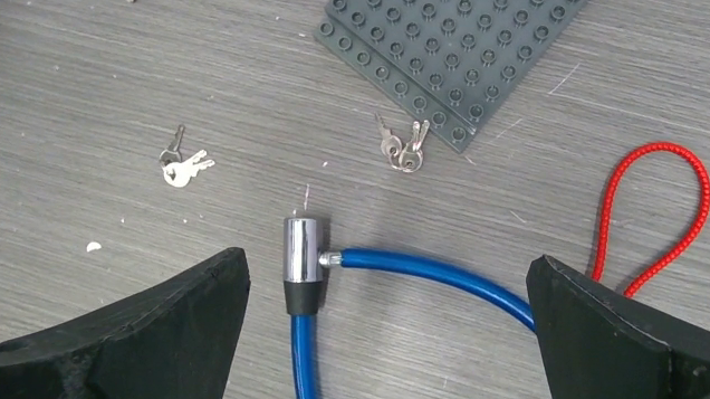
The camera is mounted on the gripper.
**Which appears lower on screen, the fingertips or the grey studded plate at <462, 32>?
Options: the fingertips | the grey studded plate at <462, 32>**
the fingertips

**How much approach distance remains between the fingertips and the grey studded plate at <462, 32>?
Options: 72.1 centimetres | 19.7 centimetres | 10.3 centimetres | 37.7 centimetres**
19.7 centimetres

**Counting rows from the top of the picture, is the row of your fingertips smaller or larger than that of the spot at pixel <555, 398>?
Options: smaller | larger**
smaller

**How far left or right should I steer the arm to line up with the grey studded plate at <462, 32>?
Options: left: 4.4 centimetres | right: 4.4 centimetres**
right: 4.4 centimetres

